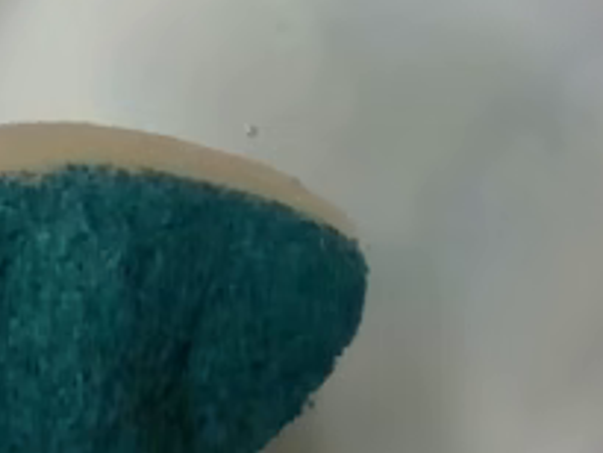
Prompt: Is the point at (480, 72) less than 30 centimetres from the camera? Write 1 for yes and 0 for no.
Response: 1

Prompt: Tell me the distance from the viewpoint to the point at (563, 451). (in cm)
Response: 21.0 centimetres.

Prompt: Where along the depth axis is the point at (75, 263), counting from the camera in cm?
Response: 8.1 centimetres.

Prompt: what depth is the point at (504, 80) at
(in cm)
Response: 20.3 centimetres.

Prompt: The point at (275, 319) is how far from the camera in cm?
Response: 9.2 centimetres.

Prompt: Check whether the distance from the camera to the point at (204, 383) exceeds 4 centimetres. Write 1 for yes and 0 for no.
Response: 1

